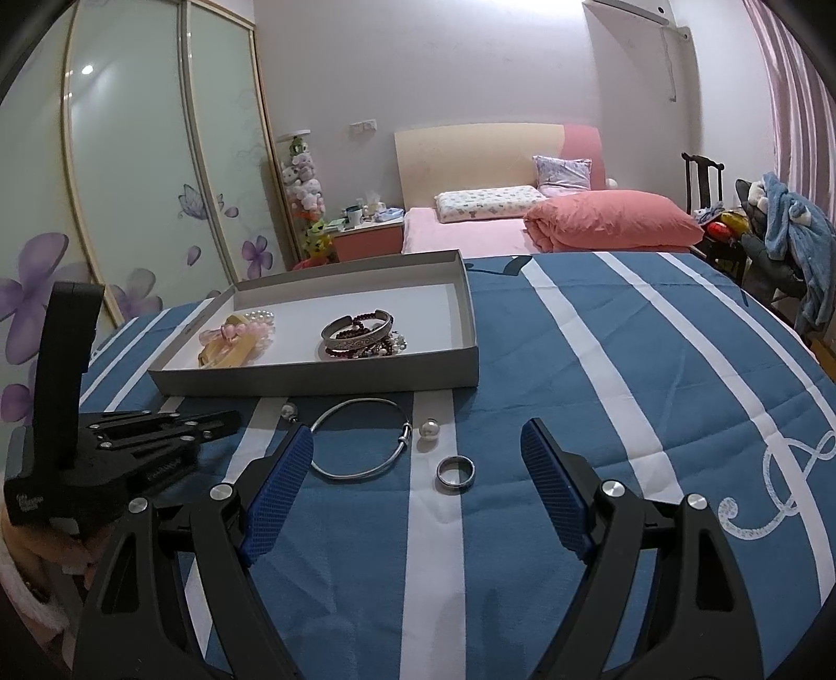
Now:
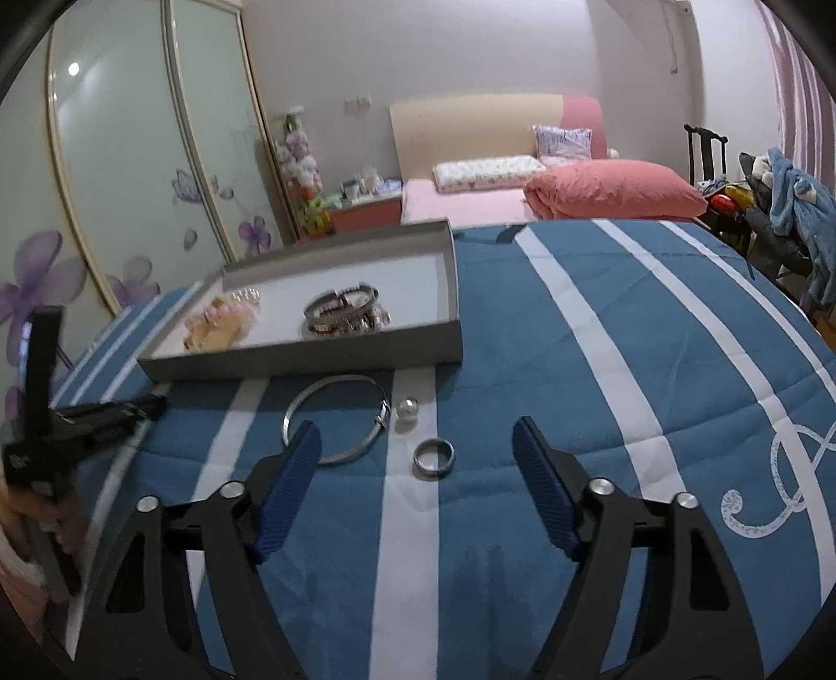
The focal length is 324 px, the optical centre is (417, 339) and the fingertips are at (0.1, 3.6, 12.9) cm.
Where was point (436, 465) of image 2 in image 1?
[457, 480]
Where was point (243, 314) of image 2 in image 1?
[258, 333]
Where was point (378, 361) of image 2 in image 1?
[397, 384]
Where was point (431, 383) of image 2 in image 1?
[450, 405]
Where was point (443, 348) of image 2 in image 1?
[460, 373]
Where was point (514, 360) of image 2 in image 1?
[525, 384]
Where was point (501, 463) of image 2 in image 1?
[517, 478]
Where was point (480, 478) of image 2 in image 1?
[499, 492]
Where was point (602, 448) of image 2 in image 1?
[608, 463]
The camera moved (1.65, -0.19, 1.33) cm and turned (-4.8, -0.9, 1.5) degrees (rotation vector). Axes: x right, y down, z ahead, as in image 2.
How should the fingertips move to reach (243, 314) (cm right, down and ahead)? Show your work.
In image 1: (258, 333)
Lens distortion: too large to triangulate
Estimated depth ≈ 28.7 cm
Right of the camera ≈ -17.3 cm
Down from the camera ≈ -2.5 cm
Offset = (right, down, depth) − fingertips = (-17.3, -2.5, 28.7) − (0.1, 3.6, 12.9) = (-17.4, -6.1, 15.8) cm
Between the fingers? no
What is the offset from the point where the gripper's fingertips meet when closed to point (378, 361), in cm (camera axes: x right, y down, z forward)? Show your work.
In image 1: (397, 384)
Lens distortion: small
With the camera's turn undone = (397, 384) rotated by (4.8, 0.9, -1.5) degrees = (403, 357)
Disparity in x = 403 − 378 = 25 px
Pixels from centre = 403 − 417 = -14 px
Depth = (focal length × move right − pixels from centre × move ahead) ÷ disparity = (324 × 1.65 − (-14) × 1.33) ÷ 25 = (534.6 − (-18.62)) ÷ 25 = 553.22 ÷ 25 = 22.1 cm
Right of the camera = (x − centre x) × depth ÷ focal length = (378 − 417) × 22.1 ÷ 324 = -2.7 cm
Down from the camera = (y − centre y) × depth ÷ focal length = (361 − 339) × 22.1 ÷ 324 = 1.5 cm
Offset = (right, down, depth) − fingertips = (-2.7, 1.5, 22.1) − (0.1, 3.6, 12.9) = (-2.8, -2.1, 9.2) cm
Between the fingers? no
